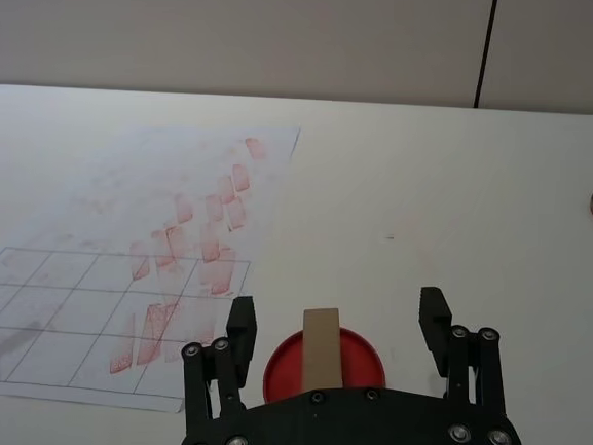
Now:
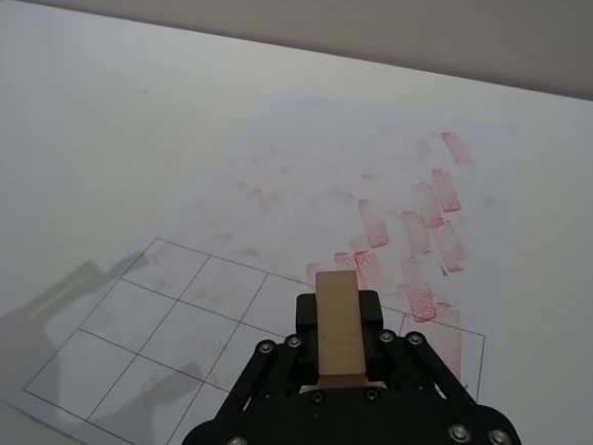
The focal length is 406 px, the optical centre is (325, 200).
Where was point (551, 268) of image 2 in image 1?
[304, 214]
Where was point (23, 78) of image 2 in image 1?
out of view
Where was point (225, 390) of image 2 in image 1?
[59, 332]
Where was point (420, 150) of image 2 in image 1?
[227, 153]
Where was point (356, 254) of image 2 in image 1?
[167, 230]
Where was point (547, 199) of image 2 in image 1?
[310, 171]
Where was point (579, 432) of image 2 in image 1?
[299, 302]
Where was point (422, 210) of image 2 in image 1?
[222, 193]
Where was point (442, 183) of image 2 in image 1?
[239, 173]
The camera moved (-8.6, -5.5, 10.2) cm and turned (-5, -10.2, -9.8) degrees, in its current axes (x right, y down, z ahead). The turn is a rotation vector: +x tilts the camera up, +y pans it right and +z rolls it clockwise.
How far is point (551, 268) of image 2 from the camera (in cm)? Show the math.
Match in image 1: (304, 214)
Lens distortion: small
Corrected for the turn = (304, 214) rotated by (5, 10.2, 9.8) degrees = (377, 181)
Shift in x = 377 - 551 = -174 px
Pixels from centre = 377 - 325 = 52 px
Depth = (focal length · move right - pixels from centre · move ahead) / shift = (406 · (-8.6) - 52 · 10.2) / (-174) = (-3491.6 - 530.4) / (-174) = -4022 / (-174) = 23.1 cm
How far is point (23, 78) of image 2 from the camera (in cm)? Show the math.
Match in image 1: out of view, so can't triangulate
Depth ≈ 41.7 cm
